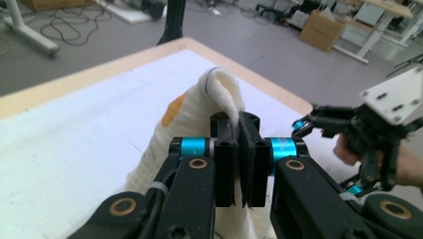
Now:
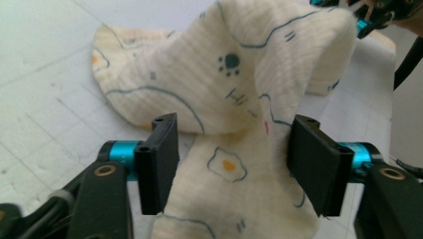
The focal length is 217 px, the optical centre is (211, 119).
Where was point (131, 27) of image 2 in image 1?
hidden
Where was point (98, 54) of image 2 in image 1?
hidden
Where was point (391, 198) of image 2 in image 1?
on the gripper
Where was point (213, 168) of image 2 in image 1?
out of view
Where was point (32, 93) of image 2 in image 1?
hidden
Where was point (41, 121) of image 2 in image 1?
out of view
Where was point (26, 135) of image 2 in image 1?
out of view
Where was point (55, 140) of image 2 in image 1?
out of view
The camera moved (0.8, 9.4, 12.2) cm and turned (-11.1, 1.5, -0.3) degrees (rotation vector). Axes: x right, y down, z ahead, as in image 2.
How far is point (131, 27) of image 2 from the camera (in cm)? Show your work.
In image 1: hidden, so can't triangulate
Depth by eye ≈ 21.5 cm
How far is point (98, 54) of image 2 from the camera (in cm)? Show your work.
In image 1: hidden, so can't triangulate
Depth by eye ≈ 18.2 cm
